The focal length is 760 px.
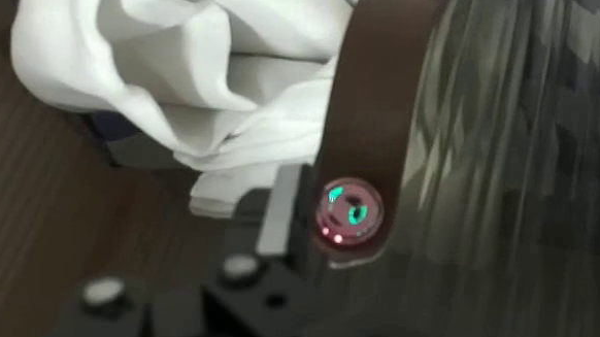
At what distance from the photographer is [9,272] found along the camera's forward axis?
0.466m

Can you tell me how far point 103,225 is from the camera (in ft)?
1.713

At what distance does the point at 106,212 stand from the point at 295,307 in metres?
0.433

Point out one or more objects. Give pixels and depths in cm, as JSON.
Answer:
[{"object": "crumpled white cloth", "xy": [176, 33], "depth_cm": 32.5}]

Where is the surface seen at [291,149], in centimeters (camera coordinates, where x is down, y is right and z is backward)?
(-0.8, -0.3, -32.8)

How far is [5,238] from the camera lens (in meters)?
0.462

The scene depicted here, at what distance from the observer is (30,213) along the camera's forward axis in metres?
0.475

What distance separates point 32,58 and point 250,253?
26.6 cm

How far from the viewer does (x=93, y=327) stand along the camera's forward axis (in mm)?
106

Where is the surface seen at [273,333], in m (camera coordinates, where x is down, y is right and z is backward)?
(0.022, -0.003, -0.104)

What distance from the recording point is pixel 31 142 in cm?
46.9

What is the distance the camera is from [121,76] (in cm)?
32.3

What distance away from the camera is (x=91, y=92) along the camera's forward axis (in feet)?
1.094
